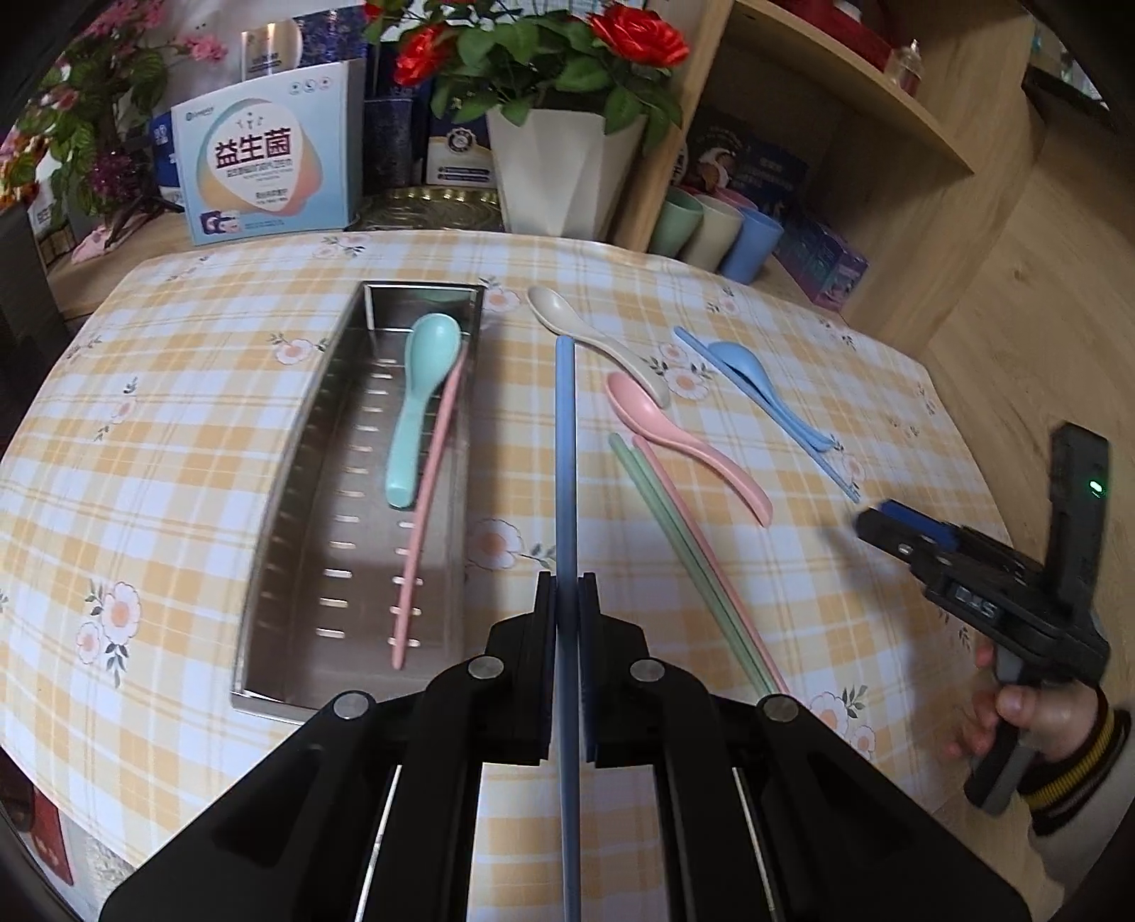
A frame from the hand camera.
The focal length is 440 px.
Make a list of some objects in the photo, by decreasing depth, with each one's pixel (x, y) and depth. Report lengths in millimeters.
metal tray: [437, 208]; 520 mm
blue cup: [759, 235]; 481 mm
green cup: [681, 213]; 422 mm
white flower pot: [558, 174]; 368 mm
blue spoon: [735, 355]; 361 mm
beige spoon: [552, 310]; 341 mm
pink spoon: [632, 405]; 304 mm
mint green spoon: [433, 342]; 285 mm
pink chopstick: [403, 611]; 193 mm
metal tray: [317, 618]; 181 mm

